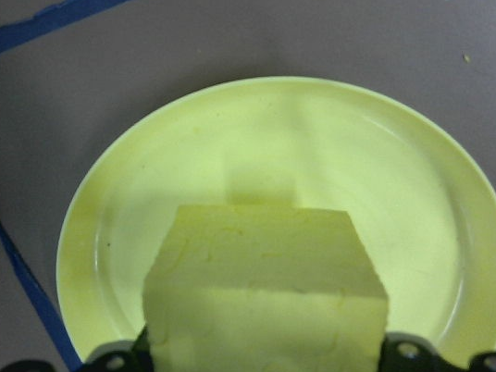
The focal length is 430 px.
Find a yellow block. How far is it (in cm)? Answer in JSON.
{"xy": [264, 298], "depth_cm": 11.1}
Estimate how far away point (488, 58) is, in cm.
17.6
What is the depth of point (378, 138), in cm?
18.3
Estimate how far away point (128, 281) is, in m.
0.213
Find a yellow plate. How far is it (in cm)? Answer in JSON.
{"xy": [343, 140], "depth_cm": 18.4}
